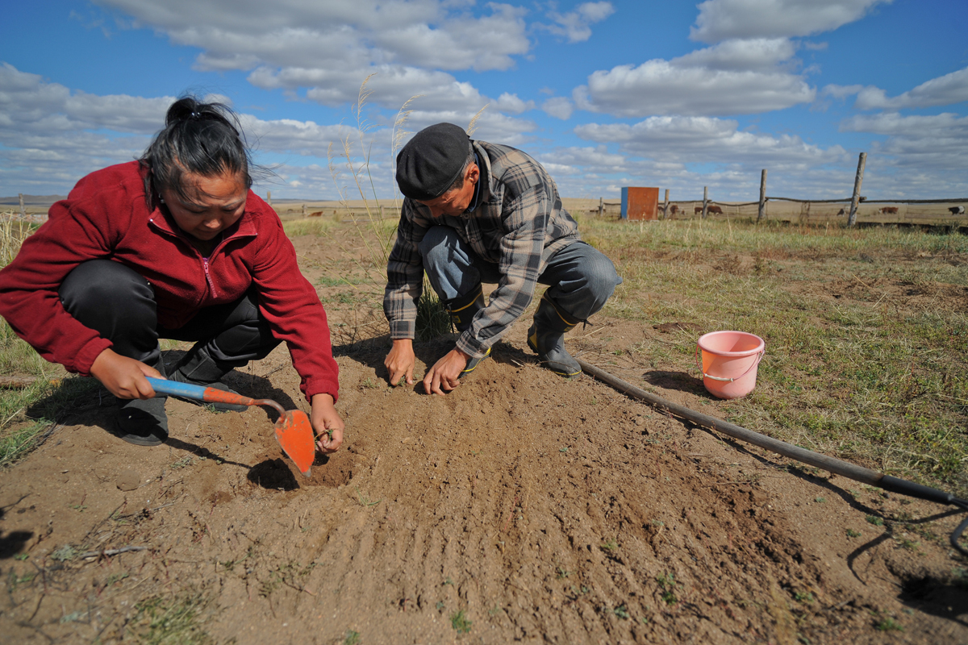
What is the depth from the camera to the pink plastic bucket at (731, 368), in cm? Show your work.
Edges: (696, 351), (764, 351)
Real size across the line of sight ≈ 28.7 cm
Size in the image = 764 - 696 = 68 px
Focal length ≈ 500 px
Distance from the camera = focal length · real size / size in the image = 500 · 28.7 / 68 = 211.0 cm
